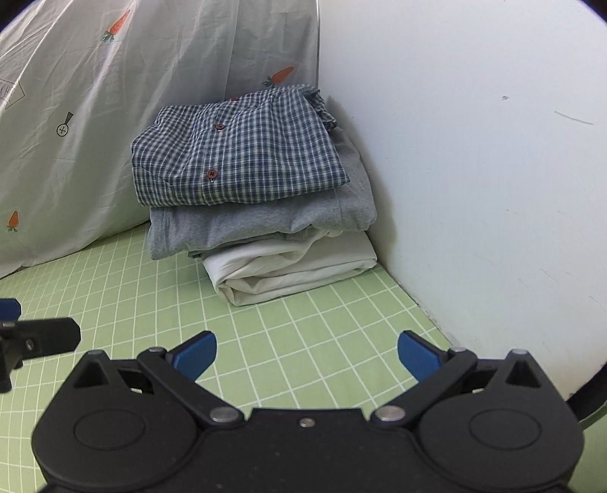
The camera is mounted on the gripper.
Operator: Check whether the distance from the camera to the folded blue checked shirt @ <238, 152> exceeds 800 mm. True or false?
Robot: False.
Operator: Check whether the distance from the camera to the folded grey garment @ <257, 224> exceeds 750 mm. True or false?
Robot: False.
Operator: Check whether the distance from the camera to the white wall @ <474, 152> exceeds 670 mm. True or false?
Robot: False.
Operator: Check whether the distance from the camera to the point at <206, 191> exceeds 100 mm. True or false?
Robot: True.
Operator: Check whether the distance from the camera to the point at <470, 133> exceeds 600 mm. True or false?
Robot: False.
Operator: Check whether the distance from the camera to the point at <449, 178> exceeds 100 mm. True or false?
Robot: True.
